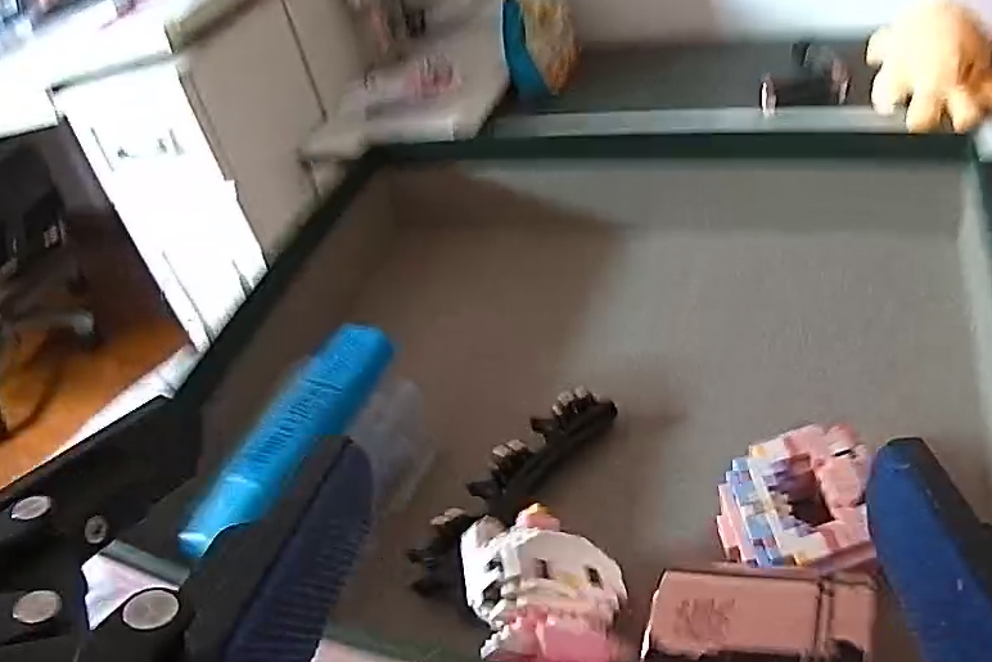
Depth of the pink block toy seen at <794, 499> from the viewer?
About 21.1 cm.
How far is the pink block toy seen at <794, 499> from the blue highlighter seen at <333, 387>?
About 14.8 cm.
